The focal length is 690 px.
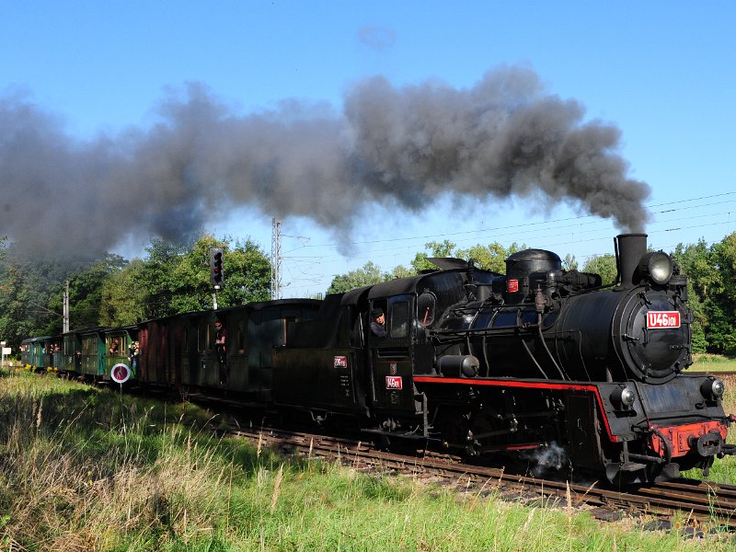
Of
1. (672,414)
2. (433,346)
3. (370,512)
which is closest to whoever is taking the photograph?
(370,512)

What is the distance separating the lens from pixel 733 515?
21.4ft

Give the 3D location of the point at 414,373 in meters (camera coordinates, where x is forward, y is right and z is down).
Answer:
(9.99, 0.67, 1.42)

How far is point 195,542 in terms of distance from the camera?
5.06 m

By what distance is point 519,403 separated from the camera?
340 inches

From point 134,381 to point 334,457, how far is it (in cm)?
1707

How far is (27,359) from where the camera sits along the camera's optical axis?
4656cm

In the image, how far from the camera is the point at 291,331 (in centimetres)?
1392

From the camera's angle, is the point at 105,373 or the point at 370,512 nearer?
the point at 370,512

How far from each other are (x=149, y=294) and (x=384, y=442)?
129ft

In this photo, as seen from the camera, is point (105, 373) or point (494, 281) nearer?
point (494, 281)

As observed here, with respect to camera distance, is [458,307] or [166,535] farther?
[458,307]

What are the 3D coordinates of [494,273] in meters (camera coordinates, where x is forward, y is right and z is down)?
(11.27, 2.07, -0.04)

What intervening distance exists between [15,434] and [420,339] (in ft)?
17.4

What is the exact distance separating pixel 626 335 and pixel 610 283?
1027mm

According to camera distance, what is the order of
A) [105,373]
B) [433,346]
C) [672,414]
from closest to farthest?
[672,414] → [433,346] → [105,373]

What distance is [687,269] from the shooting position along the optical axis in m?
63.6

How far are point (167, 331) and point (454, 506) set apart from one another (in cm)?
1641

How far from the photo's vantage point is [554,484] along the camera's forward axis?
795cm

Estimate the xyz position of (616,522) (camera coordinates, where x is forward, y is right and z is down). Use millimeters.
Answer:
(6421, 2327, 2301)

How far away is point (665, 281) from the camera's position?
26.4 feet

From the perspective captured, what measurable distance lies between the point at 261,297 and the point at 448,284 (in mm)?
31096

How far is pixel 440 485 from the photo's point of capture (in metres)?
8.25
